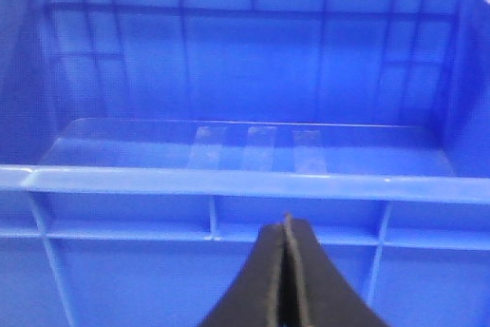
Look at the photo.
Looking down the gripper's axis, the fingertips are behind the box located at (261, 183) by 5.1 cm.
